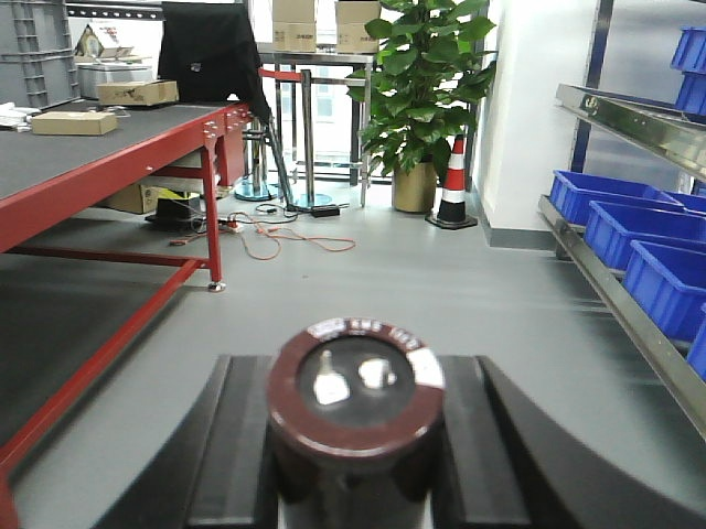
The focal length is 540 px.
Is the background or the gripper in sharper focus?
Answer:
The background; the gripper is blurry.
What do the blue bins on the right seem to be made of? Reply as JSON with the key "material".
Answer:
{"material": "plastic"}
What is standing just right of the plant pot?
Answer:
It is a red and white traffic cone with a black base.
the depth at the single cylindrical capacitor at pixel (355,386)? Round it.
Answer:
0.1 metres
